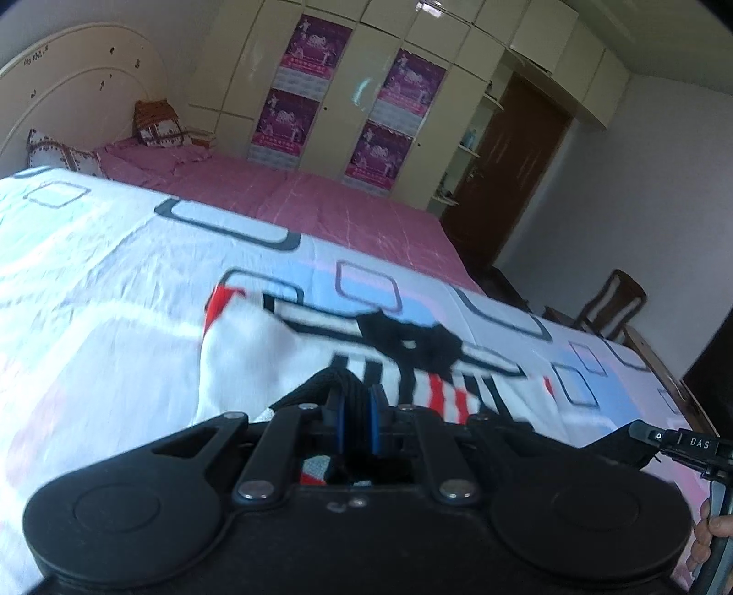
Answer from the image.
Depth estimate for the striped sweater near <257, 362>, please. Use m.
0.292 metres
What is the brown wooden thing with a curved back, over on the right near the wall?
A chair
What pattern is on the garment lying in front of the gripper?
Stripes
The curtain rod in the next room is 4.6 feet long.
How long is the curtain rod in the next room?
4.6 feet
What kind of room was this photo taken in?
It was taken in a bedroom with cream cupboards along the wall.
